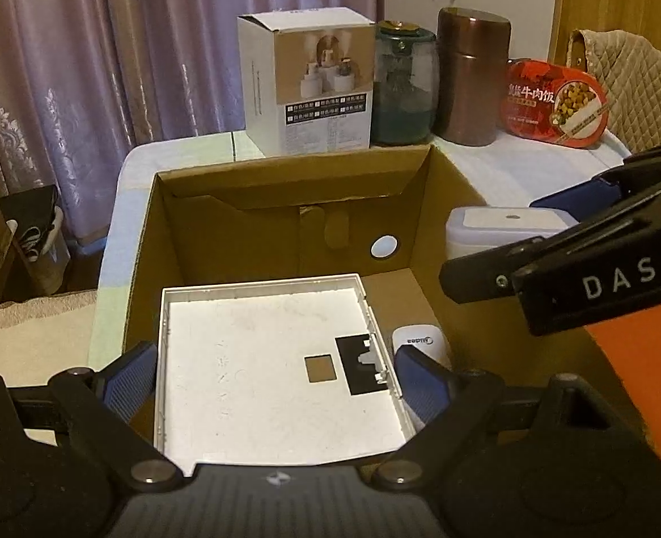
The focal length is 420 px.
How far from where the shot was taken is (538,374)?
21.6cm

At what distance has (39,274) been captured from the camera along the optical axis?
1112 millimetres

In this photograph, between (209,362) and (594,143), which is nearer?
(209,362)

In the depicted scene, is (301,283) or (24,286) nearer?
(301,283)

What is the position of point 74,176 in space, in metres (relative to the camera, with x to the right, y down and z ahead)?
(-0.935, -0.335, 1.326)

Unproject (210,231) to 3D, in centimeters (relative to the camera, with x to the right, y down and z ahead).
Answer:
(-9.1, -2.8, 31.2)

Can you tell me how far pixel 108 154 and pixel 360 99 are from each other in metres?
1.201

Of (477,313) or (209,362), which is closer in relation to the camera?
(209,362)

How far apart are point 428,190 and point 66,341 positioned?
0.641 meters

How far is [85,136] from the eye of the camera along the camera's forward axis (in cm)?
125.3

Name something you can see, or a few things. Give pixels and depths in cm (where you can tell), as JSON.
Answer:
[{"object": "open cardboard box", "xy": [453, 204]}, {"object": "flat white square tray", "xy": [272, 369], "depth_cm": 15.4}]

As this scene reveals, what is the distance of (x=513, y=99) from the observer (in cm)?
59.2

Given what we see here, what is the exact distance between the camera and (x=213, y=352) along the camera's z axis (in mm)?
156

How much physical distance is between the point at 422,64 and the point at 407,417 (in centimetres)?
47.7

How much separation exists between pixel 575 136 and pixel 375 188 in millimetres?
497

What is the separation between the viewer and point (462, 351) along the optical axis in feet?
0.997

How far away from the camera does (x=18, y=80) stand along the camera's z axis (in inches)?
40.33

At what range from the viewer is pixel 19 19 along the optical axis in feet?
2.896
